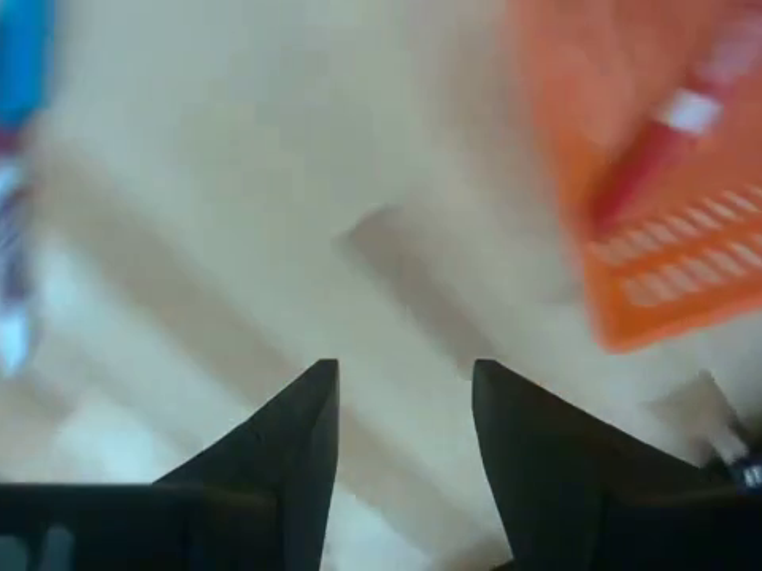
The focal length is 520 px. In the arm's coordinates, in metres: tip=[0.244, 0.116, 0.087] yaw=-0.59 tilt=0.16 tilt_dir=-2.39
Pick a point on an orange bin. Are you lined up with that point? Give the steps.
Orange bin: at (742, 238)
Where the gripper would land: (394, 208)
Error right in the picture ≈ 0.113 m
Error up in the picture ≈ 0.001 m
Picture right, in the arm's axes = (cos(yaw), sin(yaw)) = (cos(-0.59), sin(-0.59)) = (0.831, -0.556)
Picture up, in the arm's axes = (-sin(yaw), cos(yaw)) = (0.556, 0.831)
Move = error right × picture right + error up × picture up = 0.113 × (0.831, -0.556) + 0.001 × (0.556, 0.831) = (0.094, -0.062) m
New position = tip + move = (0.244, 0.116) + (0.094, -0.062) = (0.338, 0.054) m
Length of the move = √(0.094² + (-0.062)²) = 0.113 m
Lined up (within 0.02 m)? 0.113 ≥ 0.02, so no
